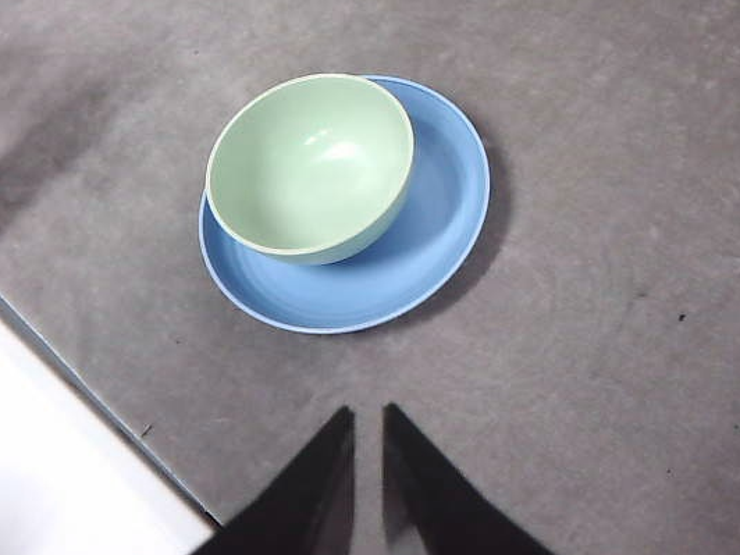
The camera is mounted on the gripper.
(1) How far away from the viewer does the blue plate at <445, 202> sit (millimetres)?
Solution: 417 millimetres
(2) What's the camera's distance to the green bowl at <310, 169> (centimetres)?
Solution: 44.8 centimetres
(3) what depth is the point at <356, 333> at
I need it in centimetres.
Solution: 39.8 centimetres
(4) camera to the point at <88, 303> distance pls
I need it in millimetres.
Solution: 455 millimetres
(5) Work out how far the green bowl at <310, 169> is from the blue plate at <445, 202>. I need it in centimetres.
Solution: 10.1 centimetres
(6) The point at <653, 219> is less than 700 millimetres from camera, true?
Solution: yes
